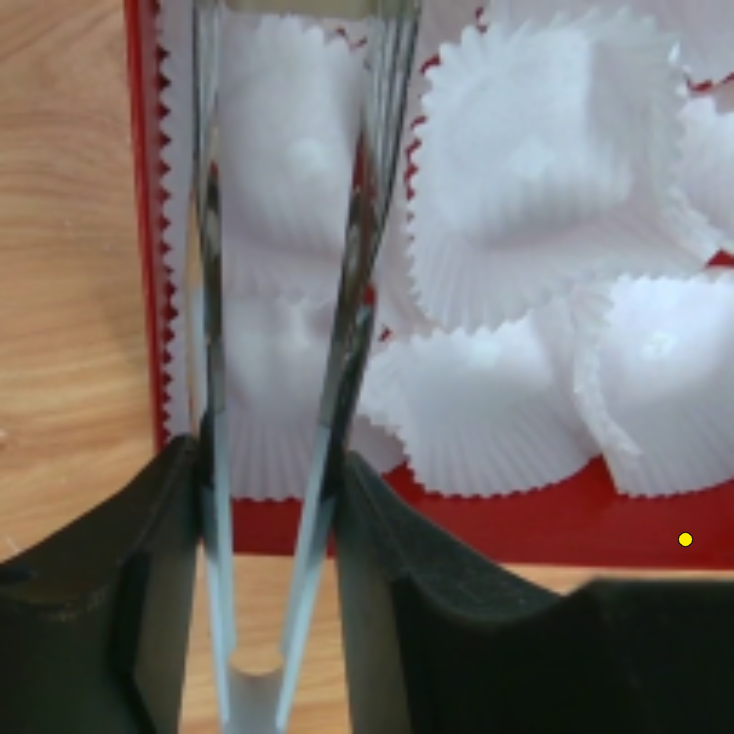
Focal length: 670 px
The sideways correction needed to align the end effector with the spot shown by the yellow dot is 12 cm to the right.
